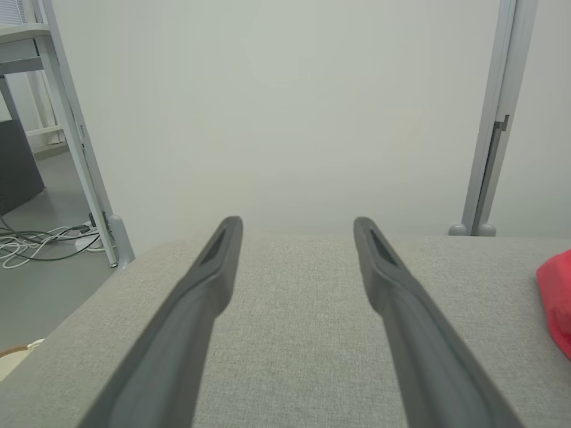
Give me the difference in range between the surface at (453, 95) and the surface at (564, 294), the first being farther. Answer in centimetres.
34.3
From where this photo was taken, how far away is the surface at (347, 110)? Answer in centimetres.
63.3
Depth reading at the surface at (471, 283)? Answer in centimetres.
31.1
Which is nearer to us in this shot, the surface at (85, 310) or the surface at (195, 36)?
surface at (85, 310)
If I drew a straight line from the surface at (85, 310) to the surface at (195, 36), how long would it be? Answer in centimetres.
57.8
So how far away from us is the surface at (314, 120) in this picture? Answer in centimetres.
65.9
